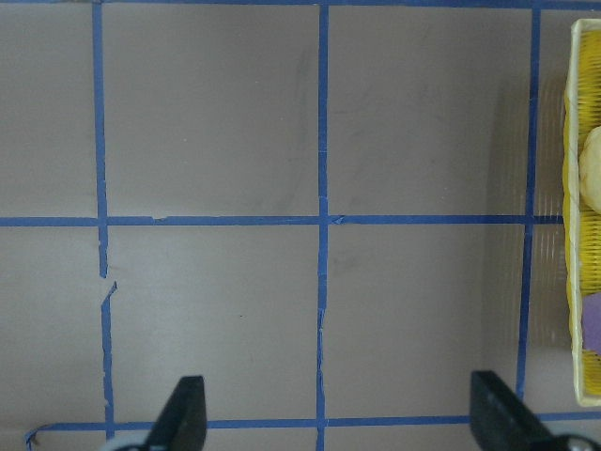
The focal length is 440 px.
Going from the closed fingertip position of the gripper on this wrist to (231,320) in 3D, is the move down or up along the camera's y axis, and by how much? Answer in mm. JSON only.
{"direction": "down", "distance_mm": 49}

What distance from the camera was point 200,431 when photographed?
0.139 metres

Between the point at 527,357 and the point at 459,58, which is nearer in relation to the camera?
the point at 459,58

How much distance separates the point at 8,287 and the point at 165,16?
1.127ft

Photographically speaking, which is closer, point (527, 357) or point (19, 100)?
point (19, 100)

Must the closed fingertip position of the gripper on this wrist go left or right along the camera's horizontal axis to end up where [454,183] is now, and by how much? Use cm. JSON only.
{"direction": "right", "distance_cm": 16.0}

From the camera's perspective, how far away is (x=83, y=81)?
46.5 cm

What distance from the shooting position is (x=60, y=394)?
495 millimetres

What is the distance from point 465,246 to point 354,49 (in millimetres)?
252

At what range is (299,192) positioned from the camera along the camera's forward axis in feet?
1.590

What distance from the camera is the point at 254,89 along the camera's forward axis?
1.551 feet

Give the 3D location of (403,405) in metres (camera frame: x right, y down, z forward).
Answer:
(0.119, 0.210, 0.512)

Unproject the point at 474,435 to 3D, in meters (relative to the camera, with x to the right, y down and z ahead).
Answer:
(0.057, 0.069, 0.143)

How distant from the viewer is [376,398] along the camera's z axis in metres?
0.510

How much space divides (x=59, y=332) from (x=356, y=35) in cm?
46.5

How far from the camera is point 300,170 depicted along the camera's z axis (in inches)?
19.00

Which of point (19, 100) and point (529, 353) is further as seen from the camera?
point (529, 353)

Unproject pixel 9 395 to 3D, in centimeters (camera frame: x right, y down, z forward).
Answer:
(-33.2, 19.1, 49.3)

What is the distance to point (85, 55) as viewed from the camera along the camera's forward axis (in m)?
0.463

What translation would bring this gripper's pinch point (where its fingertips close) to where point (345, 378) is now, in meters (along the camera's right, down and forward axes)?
(0.038, 0.118, 0.346)

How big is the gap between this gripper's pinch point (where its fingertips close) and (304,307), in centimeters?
33.8

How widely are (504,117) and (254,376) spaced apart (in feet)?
1.335

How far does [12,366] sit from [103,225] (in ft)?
0.637

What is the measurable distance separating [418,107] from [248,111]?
187 mm

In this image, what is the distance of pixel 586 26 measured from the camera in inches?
16.77
